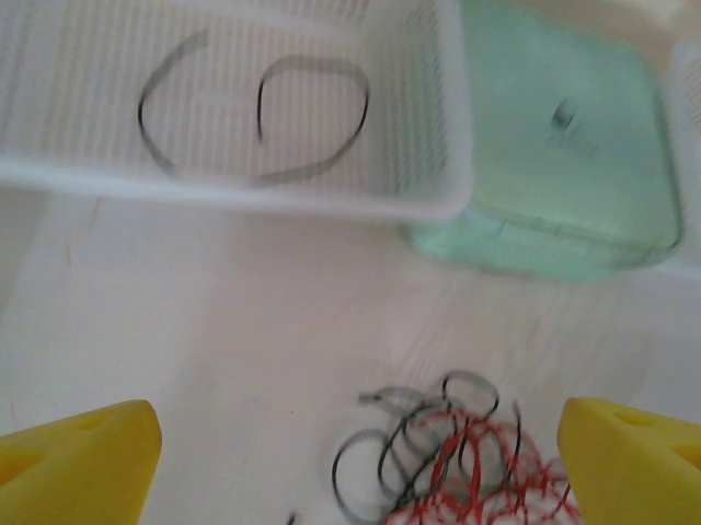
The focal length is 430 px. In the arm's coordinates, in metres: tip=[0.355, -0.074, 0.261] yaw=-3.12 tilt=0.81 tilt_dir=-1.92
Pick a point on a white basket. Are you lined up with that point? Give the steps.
White basket: at (79, 59)
Where the gripper would land, going straight down: (240, 402)
Error right in the image ≈ -0.141 m
Error up in the image ≈ 0.258 m
Image right, in the arm's axes = (cos(yaw), sin(yaw)) = (cos(-3.12), sin(-3.12)) = (-1.000, -0.022)
Image up, in the arm's axes = (-sin(yaw), cos(yaw)) = (0.022, -1.000)
Move = error right × image right + error up × image up = -0.141 × (-1.000, -0.022) + 0.258 × (0.022, -1.000) = (0.147, -0.255) m
New position = tip + move = (0.355, -0.074) + (0.147, -0.255) = (0.502, -0.329) m
Length of the move = √(0.147² + (-0.255)²) = 0.294 m
Lined up (within 0.02 m)? 0.294 ≥ 0.02, so no
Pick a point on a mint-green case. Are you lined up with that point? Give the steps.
Mint-green case: at (575, 199)
Where the gripper would land, going straight down: (240, 402)
Error right in the image ≈ 0.251 m
Error up in the image ≈ 0.158 m
Image right, in the arm's axes = (cos(yaw), sin(yaw)) = (cos(-3.12), sin(-3.12)) = (-1.000, -0.022)
Image up, in the arm's axes = (-sin(yaw), cos(yaw)) = (0.022, -1.000)
Move = error right × image right + error up × image up = 0.251 × (-1.000, -0.022) + 0.158 × (0.022, -1.000) = (-0.248, -0.164) m
New position = tip + move = (0.355, -0.074) + (-0.248, -0.164) = (0.107, -0.238) m
Length of the move = √((-0.248)² + (-0.164)²) = 0.297 m
Lined up (within 0.02 m)? 0.297 ≥ 0.02, so no
